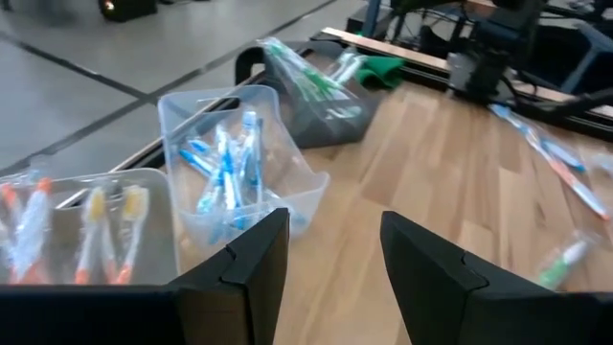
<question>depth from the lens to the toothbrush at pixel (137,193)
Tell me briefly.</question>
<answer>Depth: 257 mm.</answer>
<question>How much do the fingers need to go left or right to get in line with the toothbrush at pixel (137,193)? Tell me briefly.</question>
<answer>Best guess: 153 mm left.</answer>
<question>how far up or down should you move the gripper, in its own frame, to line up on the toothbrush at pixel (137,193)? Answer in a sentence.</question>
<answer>The gripper should go 47 mm down.</answer>
